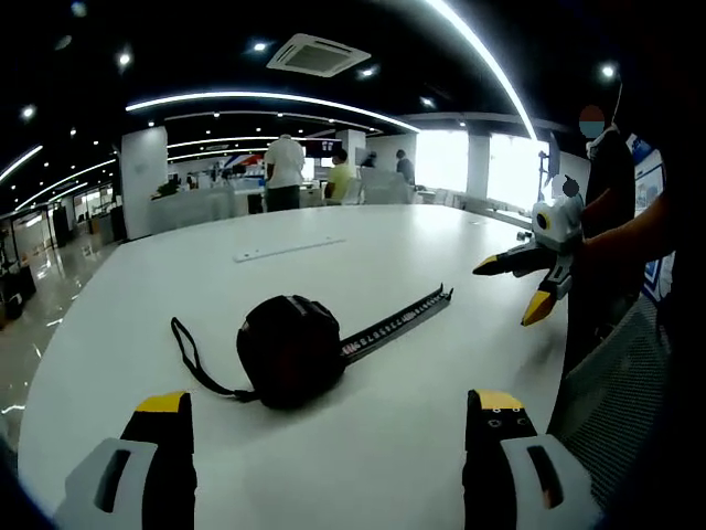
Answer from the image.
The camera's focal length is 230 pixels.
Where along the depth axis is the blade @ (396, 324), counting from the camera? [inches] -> 11.1 in
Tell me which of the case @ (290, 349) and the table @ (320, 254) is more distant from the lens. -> The table
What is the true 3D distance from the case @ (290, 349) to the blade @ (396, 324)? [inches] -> 6.4 in
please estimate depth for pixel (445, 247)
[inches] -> 24.3 in
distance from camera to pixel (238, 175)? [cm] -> 497.2 cm
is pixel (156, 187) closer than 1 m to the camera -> No
